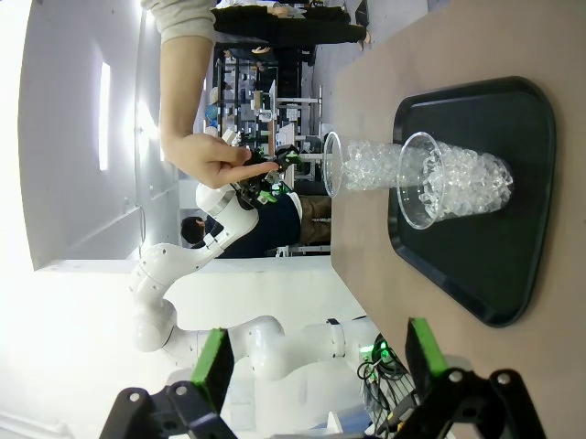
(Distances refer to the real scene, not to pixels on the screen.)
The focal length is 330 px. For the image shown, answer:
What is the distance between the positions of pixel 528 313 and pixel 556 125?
191mm

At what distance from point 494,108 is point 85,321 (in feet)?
4.567

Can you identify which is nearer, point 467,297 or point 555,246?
point 555,246

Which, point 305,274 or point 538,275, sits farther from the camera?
point 305,274

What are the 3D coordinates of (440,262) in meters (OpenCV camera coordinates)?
(0.225, 0.047, 0.449)

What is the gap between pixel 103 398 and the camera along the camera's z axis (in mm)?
1127

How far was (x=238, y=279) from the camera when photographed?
1138mm

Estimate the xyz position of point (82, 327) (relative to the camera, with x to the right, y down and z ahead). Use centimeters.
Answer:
(-80.2, 38.6, 111.4)

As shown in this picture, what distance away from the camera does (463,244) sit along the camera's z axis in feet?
1.284

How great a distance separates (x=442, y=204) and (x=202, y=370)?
24.7 centimetres

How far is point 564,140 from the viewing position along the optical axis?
21.8 cm

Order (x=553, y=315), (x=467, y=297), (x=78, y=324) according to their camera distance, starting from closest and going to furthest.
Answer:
1. (x=553, y=315)
2. (x=467, y=297)
3. (x=78, y=324)

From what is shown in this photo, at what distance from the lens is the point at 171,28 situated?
428 millimetres

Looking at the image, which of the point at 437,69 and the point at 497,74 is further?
the point at 437,69

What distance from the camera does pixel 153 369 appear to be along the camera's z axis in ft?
3.712

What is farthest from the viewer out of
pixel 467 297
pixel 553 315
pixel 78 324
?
pixel 78 324

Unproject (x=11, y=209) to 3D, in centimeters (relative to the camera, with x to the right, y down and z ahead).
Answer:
(-128.6, -9.7, 118.5)

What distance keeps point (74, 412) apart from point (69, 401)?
64mm

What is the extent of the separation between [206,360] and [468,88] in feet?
1.337

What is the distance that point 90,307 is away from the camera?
43.85 inches

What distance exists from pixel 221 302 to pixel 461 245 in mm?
903

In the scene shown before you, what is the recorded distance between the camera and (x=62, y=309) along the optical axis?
1.105 meters

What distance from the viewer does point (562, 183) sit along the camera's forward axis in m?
0.228
